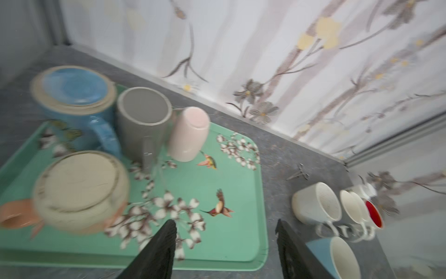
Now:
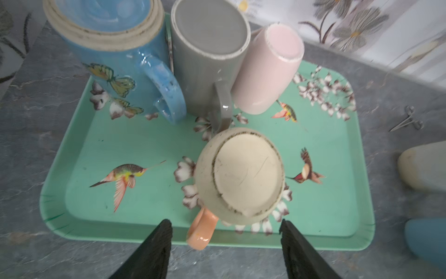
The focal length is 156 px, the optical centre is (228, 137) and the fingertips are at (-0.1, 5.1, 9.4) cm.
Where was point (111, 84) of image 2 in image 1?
[63, 132]
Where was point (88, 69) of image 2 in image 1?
[49, 121]
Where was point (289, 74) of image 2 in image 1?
[200, 136]
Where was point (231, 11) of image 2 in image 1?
[160, 99]
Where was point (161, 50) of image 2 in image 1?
[108, 116]
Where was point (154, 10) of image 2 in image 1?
[109, 95]
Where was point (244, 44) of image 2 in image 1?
[165, 118]
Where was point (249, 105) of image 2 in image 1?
[177, 154]
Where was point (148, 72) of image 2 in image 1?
[94, 128]
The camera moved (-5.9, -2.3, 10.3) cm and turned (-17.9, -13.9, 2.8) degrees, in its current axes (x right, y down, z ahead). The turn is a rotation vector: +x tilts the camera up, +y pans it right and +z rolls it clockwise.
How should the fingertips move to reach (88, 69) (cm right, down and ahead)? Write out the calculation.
In image 1: (49, 121)
Lens distortion: small
Corrected for the turn = (49, 121) rotated by (17.9, 13.9, -2.8) degrees = (109, 84)
Shift in x = 109 - 88 = 21 px
Pixels from centre = 109 - 228 = -119 px
Depth = (focal length * move right - pixels from centre * move ahead) / shift = (156 * (-5.9) - (-119) * 10.3) / 21 = (-920.4 - (-1225.7)) / 21 = 305.3 / 21 = 14.5 cm
Right of the camera ~ -13.0 cm
Down from the camera ~ -6.0 cm
From the fingertips = (right, down, depth) - fingertips = (-13.0, -6.0, 14.5) - (-0.1, 5.1, 9.4) = (-12.9, -11.1, 5.1) cm
Would closing now pinch that exact spot? no
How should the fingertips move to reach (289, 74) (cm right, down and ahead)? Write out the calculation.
In image 1: (200, 136)
Lens distortion: small
Corrected for the turn = (200, 136) rotated by (17.9, 13.9, -2.8) degrees = (237, 86)
Shift in x = 237 - 289 = -52 px
Pixels from centre = 237 - 228 = 9 px
Depth = (focal length * move right - pixels from centre * move ahead) / shift = (156 * (-5.9) - 9 * 10.3) / (-52) = (-920.4 - 92.7) / (-52) = -1013.1 / (-52) = 19.5 cm
Right of the camera ~ 7.6 cm
Down from the camera ~ -7.4 cm
From the fingertips = (right, down, depth) - fingertips = (7.6, -7.4, 19.5) - (-0.1, 5.1, 9.4) = (7.7, -12.5, 10.1) cm
Would closing now pinch that exact spot? no
